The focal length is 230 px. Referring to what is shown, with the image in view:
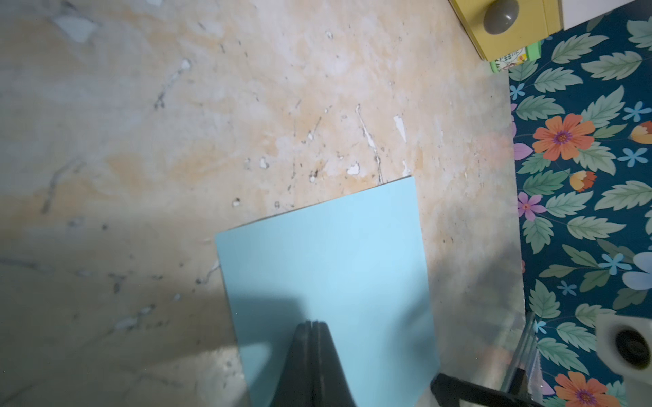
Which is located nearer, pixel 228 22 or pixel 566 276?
pixel 228 22

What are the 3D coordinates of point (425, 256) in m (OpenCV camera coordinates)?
(0.086, 0.038, 0.178)

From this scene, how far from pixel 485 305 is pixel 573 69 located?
0.55 meters

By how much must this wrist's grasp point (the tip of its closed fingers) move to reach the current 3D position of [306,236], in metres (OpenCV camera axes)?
(-0.004, -0.037, 0.008)

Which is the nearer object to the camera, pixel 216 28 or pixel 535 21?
pixel 216 28

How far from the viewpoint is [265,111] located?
0.09 metres

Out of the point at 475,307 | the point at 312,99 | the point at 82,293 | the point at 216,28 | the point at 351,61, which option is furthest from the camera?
the point at 475,307

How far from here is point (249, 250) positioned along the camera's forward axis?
0.283ft

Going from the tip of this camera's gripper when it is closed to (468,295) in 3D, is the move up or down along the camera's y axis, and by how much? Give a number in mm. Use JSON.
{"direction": "down", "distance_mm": 41}

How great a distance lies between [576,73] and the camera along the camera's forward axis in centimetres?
47.5

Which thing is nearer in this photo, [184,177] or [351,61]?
[184,177]

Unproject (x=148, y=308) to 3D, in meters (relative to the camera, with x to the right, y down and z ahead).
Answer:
(-0.049, 0.029, 0.067)

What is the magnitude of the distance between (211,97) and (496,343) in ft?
1.38

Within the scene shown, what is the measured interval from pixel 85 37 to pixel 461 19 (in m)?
0.35

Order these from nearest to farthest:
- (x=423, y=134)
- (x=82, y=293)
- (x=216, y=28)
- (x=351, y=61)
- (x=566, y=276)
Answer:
(x=82, y=293), (x=216, y=28), (x=351, y=61), (x=423, y=134), (x=566, y=276)

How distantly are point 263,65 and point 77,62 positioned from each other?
0.189ft

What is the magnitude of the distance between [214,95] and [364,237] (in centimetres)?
9.7

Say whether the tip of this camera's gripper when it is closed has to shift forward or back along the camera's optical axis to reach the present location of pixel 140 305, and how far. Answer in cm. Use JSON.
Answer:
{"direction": "back", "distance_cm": 3.0}

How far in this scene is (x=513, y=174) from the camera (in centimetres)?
45.5

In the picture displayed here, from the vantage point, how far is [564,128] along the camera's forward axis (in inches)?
19.33

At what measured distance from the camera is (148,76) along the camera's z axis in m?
0.07

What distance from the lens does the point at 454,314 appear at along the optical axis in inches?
8.40

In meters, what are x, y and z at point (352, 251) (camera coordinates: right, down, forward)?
(0.020, 0.024, 0.123)

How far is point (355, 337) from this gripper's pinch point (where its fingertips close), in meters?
0.04

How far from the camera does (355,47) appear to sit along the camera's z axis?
0.444 feet

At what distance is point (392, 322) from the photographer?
14.3 centimetres

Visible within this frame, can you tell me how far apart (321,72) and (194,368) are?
127mm
